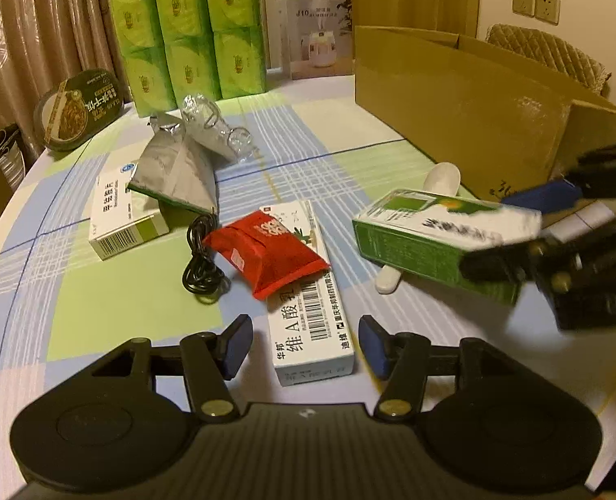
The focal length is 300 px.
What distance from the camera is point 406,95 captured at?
0.309 meters

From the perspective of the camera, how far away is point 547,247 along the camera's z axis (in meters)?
0.090

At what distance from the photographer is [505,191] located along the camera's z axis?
0.718 feet

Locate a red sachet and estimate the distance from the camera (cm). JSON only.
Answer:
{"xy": [268, 253], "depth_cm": 15.1}

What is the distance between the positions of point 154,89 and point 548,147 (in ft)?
1.838

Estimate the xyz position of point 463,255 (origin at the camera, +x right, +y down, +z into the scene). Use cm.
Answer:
(7.7, 0.3, 13.6)

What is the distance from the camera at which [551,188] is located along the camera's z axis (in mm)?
130

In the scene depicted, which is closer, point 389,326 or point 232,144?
point 389,326

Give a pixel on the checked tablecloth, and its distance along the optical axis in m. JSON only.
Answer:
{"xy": [109, 314], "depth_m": 0.184}

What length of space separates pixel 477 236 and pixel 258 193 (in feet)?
0.643

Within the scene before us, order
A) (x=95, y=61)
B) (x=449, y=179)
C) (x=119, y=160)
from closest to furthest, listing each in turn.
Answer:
1. (x=449, y=179)
2. (x=119, y=160)
3. (x=95, y=61)

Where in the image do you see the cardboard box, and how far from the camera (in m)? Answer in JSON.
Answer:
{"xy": [455, 107], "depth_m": 0.241}

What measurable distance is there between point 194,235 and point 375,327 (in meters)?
0.150

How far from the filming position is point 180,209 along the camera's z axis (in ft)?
0.859

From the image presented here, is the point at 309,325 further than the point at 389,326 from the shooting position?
No

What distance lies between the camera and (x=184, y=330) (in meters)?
0.176

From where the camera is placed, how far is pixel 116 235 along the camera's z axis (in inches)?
8.52

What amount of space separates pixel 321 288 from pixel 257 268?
1.36 inches

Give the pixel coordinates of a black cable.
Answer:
[203, 265]

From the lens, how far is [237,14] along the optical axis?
1.220 feet

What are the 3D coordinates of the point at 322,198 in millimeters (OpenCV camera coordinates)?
(12, -46, 267)

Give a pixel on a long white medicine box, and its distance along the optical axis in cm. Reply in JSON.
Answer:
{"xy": [309, 314], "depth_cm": 14.6}

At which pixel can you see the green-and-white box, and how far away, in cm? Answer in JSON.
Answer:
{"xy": [443, 245], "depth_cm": 14.9}
